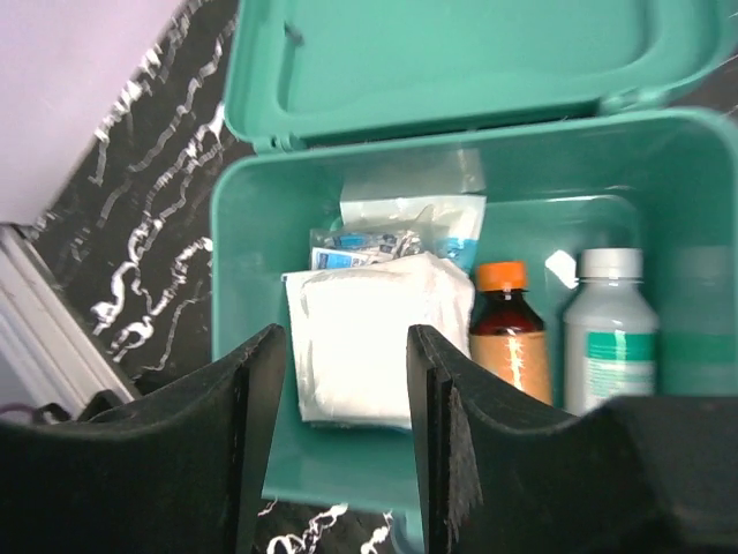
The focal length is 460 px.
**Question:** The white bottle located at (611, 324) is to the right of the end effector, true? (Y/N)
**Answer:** Y

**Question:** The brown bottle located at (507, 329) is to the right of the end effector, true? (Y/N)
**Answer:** Y

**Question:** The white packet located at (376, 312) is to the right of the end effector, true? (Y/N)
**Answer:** Y

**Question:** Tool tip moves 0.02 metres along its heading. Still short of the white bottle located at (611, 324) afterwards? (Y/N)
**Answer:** Y

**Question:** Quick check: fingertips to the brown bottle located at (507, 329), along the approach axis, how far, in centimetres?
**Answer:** 5.5

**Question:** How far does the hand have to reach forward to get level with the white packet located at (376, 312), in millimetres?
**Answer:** 63

